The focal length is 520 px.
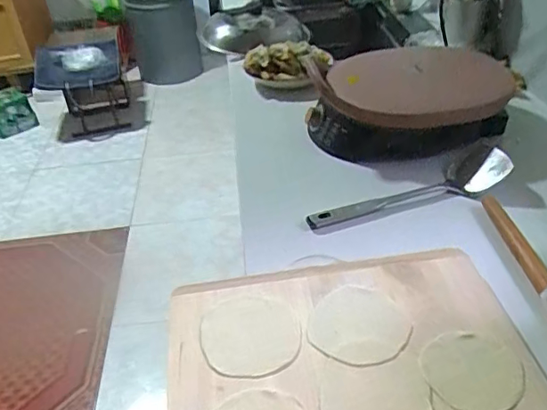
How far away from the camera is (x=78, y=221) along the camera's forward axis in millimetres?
1901

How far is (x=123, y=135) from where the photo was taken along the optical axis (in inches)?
91.34

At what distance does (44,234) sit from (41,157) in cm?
38.1

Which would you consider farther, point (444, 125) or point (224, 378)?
point (444, 125)

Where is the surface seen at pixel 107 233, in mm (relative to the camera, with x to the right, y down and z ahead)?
(-596, 104, 1861)

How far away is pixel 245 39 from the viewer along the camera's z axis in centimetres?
138.1

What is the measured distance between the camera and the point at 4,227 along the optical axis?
1.943 m

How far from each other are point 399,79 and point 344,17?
833 mm

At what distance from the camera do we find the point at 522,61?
1085mm

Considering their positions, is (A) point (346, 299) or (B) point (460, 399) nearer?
(B) point (460, 399)

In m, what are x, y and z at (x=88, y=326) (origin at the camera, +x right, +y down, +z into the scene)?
(-0.555, 0.365, 1.560)

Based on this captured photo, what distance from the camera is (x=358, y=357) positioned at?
0.530 metres

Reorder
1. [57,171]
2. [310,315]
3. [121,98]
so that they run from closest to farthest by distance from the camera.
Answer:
[310,315]
[57,171]
[121,98]

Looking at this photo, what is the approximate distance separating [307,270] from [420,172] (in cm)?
31.9

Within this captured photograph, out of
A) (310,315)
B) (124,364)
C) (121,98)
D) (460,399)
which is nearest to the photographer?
(460,399)

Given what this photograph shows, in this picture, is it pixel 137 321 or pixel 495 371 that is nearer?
pixel 495 371

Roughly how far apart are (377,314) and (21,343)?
134.4cm

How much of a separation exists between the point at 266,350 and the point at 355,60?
22.60 inches

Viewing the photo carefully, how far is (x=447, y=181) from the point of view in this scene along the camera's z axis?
2.655ft

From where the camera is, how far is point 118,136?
230.4 cm

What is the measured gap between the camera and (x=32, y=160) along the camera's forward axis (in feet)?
6.947

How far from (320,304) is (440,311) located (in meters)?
0.131

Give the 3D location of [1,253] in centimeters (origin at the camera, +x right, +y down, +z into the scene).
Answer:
(-97.1, 17.3, 185.2)
